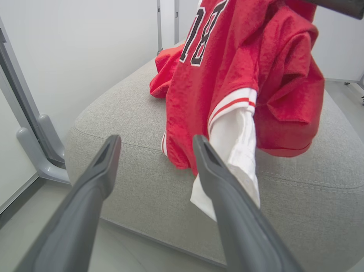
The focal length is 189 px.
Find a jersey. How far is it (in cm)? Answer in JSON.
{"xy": [224, 71], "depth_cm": 17.8}
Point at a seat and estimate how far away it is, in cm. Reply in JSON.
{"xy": [131, 122], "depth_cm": 34.3}
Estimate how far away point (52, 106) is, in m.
0.637
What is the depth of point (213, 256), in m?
0.340
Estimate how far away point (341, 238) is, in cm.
22.7
